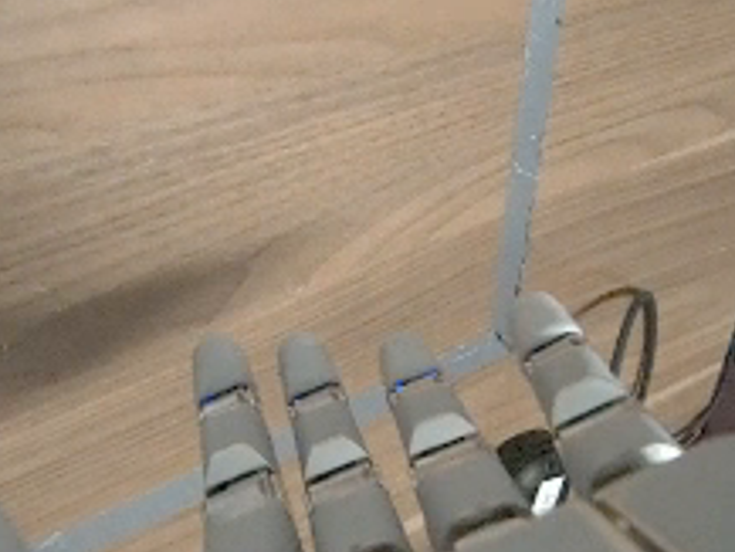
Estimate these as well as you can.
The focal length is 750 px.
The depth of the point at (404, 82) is 31 centimeters.
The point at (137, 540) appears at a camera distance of 32 centimeters.
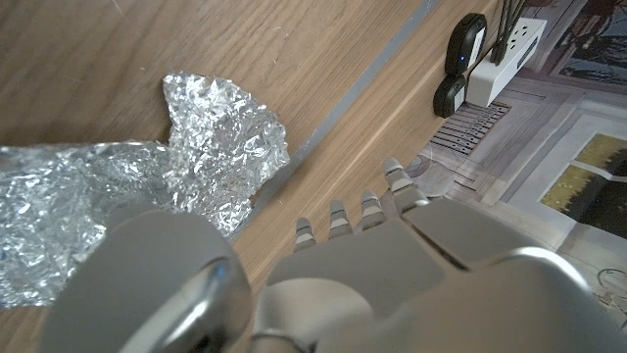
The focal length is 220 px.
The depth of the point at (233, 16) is 16 centimeters.
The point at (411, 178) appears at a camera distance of 48 centimeters.
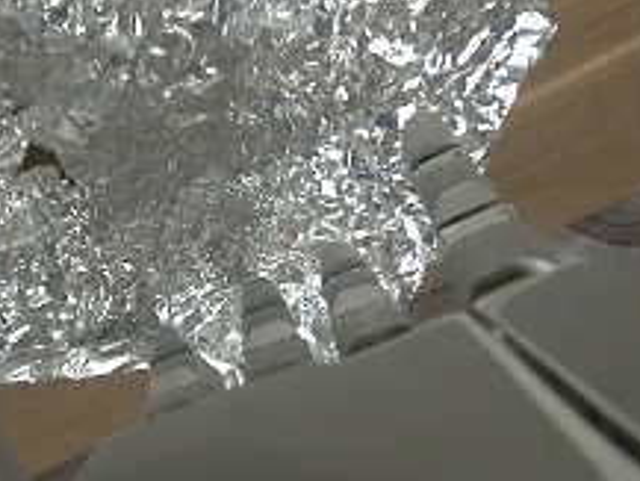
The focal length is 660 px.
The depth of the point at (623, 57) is 38 centimeters.
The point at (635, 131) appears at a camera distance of 45 centimeters.
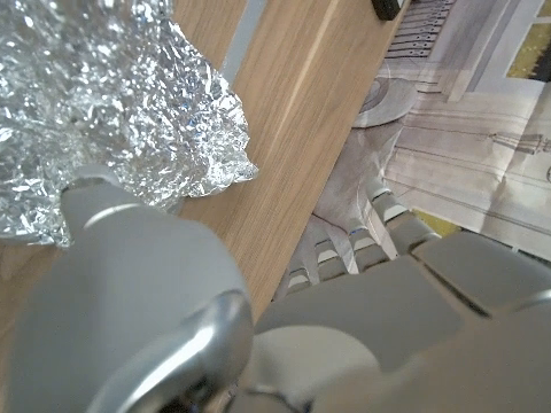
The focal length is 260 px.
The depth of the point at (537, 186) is 26 centimeters.
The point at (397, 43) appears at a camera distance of 47 centimeters.
